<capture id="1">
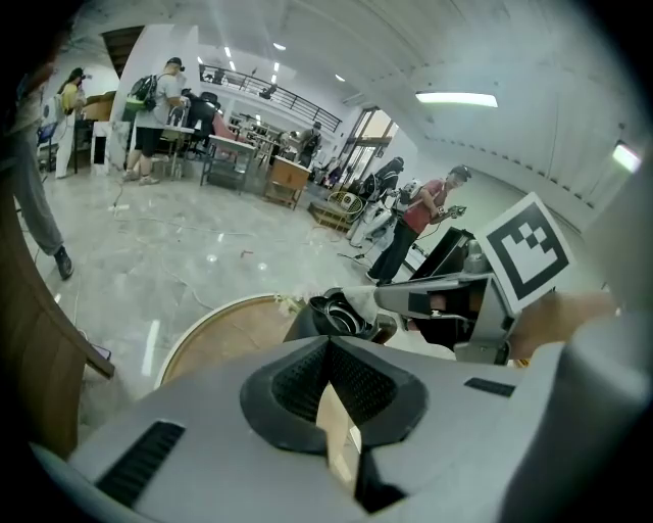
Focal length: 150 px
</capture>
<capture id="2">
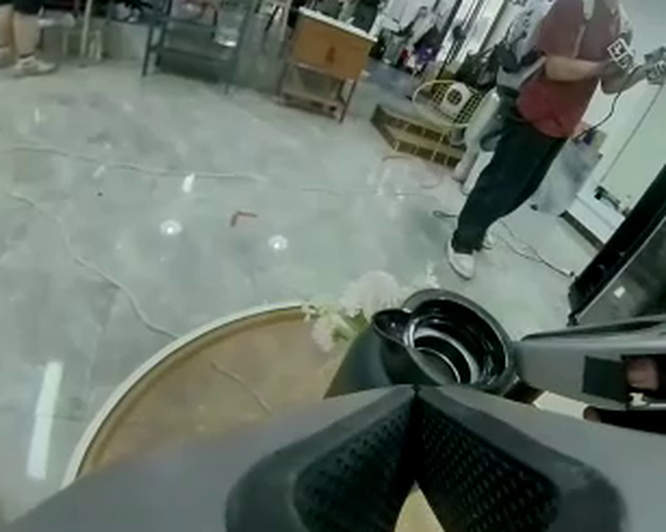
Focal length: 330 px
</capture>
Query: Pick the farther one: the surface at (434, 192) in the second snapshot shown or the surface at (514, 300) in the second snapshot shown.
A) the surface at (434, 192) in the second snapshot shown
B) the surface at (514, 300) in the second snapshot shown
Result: A
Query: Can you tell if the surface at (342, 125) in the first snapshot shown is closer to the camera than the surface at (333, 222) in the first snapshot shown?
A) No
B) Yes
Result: A
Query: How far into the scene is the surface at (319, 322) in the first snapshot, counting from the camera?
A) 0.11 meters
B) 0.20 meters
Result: B
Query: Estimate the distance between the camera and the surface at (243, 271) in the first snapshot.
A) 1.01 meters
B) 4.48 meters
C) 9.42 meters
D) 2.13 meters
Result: A
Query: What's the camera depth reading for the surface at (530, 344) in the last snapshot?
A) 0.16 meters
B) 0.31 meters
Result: A
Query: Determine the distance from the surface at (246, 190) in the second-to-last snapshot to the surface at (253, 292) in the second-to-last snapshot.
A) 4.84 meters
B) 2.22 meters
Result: B
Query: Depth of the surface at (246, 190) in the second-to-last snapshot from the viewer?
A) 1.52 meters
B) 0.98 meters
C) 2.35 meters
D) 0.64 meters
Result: C
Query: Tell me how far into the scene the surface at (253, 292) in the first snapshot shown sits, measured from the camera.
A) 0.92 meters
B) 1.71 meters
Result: A
